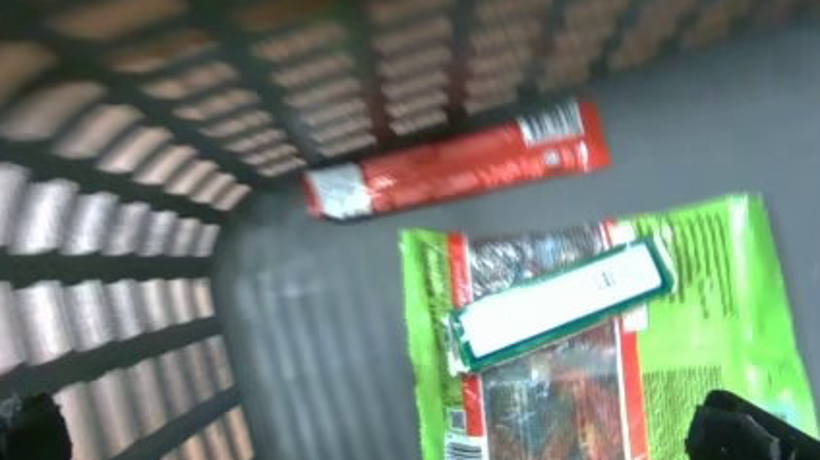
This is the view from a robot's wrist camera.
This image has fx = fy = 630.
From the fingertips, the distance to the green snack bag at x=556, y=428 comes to 22.5 centimeters.
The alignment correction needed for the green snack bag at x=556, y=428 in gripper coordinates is 8.2 centimeters to the right and 15.1 centimeters down.
